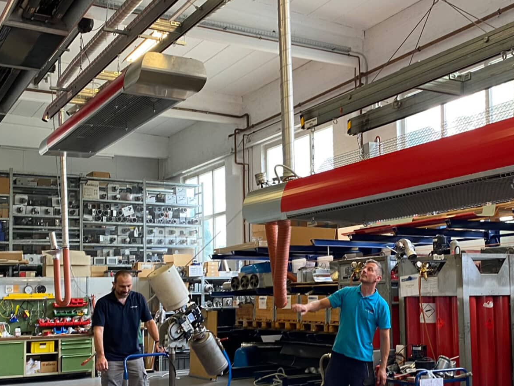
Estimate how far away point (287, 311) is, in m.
7.723
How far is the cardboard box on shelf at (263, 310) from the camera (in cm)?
823.4
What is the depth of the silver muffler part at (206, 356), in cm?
412.5
